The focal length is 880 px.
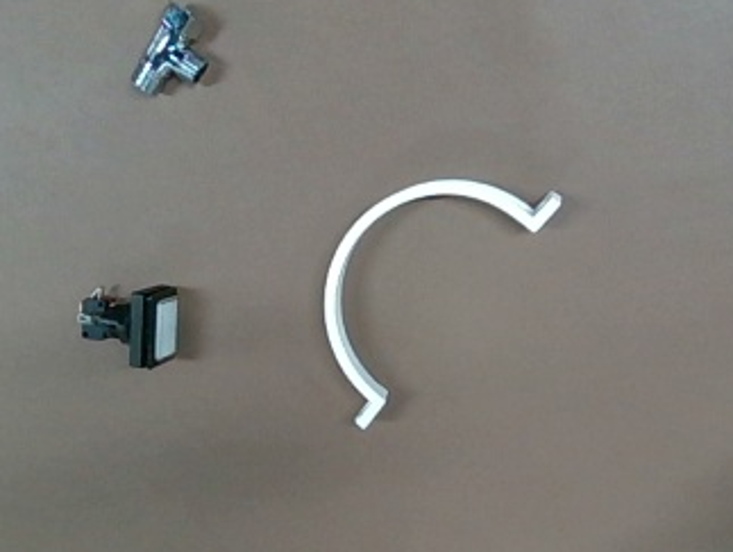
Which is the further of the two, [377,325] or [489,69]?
[377,325]

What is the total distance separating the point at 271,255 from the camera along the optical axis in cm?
59.2

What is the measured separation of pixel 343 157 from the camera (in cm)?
57.5

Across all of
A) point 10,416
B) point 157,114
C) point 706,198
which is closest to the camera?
point 706,198

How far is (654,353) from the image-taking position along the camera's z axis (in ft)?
1.870

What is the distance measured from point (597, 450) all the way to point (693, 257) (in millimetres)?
145

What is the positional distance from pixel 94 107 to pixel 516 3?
282 millimetres

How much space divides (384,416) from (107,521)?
0.699ft

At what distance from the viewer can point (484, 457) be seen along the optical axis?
23.46 inches

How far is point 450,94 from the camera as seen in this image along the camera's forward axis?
560mm

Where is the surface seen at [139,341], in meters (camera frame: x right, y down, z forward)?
(-0.143, 0.042, 0.574)

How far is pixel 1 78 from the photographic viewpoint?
596 millimetres

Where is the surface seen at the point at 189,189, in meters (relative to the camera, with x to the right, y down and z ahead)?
(-0.115, -0.057, 0.592)

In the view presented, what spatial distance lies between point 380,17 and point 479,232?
5.96 inches

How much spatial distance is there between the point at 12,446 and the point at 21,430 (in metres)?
0.014

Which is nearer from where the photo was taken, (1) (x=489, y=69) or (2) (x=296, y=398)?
(1) (x=489, y=69)

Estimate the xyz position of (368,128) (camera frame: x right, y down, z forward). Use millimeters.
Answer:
(2, -95, 570)

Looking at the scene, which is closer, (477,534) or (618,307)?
(618,307)

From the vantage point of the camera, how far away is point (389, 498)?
0.609 metres

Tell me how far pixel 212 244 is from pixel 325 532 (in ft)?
0.704

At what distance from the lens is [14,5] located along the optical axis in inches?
23.10

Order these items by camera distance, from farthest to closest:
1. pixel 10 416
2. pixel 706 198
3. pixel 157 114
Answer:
pixel 10 416
pixel 157 114
pixel 706 198

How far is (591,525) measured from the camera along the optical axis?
0.594 metres
